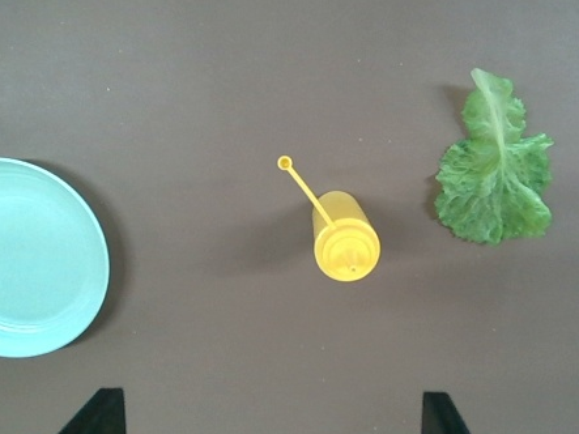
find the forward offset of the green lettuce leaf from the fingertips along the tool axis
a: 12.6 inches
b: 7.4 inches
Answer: a
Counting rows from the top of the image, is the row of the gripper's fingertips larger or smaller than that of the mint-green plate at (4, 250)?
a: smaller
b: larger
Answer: b
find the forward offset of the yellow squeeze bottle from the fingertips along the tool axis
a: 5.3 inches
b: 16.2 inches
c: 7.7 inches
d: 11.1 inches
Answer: c
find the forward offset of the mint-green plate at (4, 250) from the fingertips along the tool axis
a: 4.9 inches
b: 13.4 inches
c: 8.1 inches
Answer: b
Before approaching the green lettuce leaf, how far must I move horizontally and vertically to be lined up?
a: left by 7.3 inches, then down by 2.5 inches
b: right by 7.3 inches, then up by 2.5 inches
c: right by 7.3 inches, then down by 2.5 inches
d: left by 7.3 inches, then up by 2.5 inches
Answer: b
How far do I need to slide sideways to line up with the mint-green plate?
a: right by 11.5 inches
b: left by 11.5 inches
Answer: b
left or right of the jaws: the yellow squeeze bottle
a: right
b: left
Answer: a
